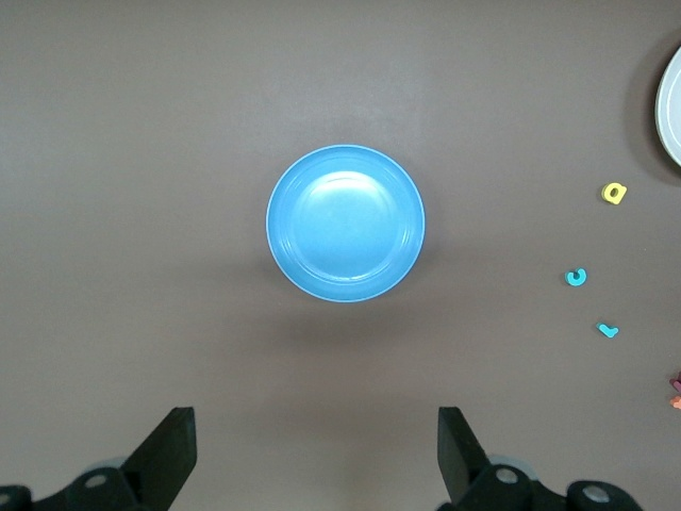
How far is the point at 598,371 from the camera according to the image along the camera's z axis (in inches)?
22.78

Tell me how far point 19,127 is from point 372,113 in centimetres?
44.6

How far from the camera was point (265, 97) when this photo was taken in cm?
50.9

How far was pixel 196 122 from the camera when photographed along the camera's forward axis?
20.25 inches

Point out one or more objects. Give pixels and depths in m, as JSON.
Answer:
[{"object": "blue plate", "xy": [347, 224], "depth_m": 0.536}]

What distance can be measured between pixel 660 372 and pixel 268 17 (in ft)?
2.316

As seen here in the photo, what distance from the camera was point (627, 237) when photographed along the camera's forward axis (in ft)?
1.770

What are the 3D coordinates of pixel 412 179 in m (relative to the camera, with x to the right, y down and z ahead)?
(0.088, -0.103, 0.528)

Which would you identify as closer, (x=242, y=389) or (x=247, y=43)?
(x=247, y=43)

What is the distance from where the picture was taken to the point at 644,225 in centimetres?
53.6

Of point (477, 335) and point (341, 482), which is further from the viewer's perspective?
point (341, 482)

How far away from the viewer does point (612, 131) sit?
0.514m

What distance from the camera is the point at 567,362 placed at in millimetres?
576

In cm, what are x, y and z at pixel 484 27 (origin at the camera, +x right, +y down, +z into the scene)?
(16.9, -27.9, 49.0)

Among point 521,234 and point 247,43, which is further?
point 521,234

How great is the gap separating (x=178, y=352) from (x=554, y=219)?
543 millimetres

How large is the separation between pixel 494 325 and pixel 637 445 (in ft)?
0.965

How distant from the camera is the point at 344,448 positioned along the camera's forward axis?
60.6 cm
